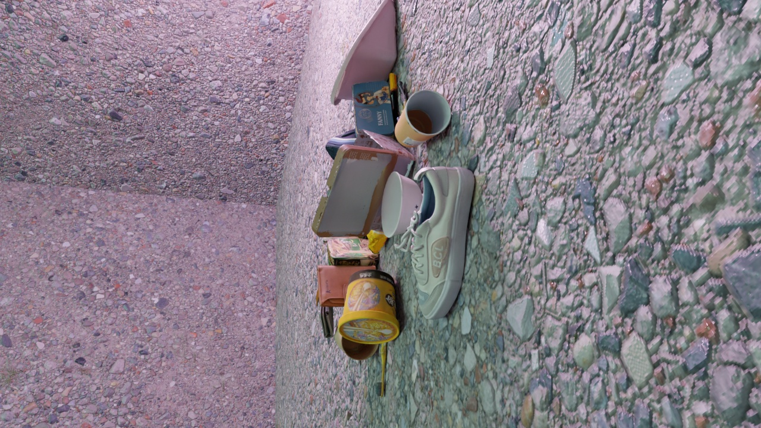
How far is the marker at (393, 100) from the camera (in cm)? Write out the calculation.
Edge pixels: (392, 73), (395, 121)
Actual size parallel to the image plane ≈ 10.8 cm
Size in pixels = √((395 - 392)² + (121 - 73)²) = 48 px
Focal length ≈ 550 px
Depth = focal length · actual size / size in pixels = 550 · 10.8 / 48 = 123.8 cm
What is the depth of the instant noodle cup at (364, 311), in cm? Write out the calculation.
Edge pixels: (368, 269), (368, 344)
Actual size parallel to the image plane ≈ 14.8 cm
Size in pixels = 344 - 269 = 75 px
Depth = focal length · actual size / size in pixels = 550 · 14.8 / 75 = 108.5 cm
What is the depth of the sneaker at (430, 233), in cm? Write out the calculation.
Edge pixels: (445, 166), (426, 319)
Actual size parallel to the image plane ≈ 23.2 cm
Size in pixels = √((445 - 426)² + (319 - 166)²) = 154 px
Depth = focal length · actual size / size in pixels = 550 · 23.2 / 154 = 82.9 cm
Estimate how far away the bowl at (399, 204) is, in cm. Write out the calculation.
Edge pixels: (413, 180), (385, 236)
Actual size parallel to the image plane ≈ 11.2 cm
Size in pixels = √((413 - 385)² + (236 - 180)²) = 63 px
Depth = focal length · actual size / size in pixels = 550 · 11.2 / 63 = 97.8 cm
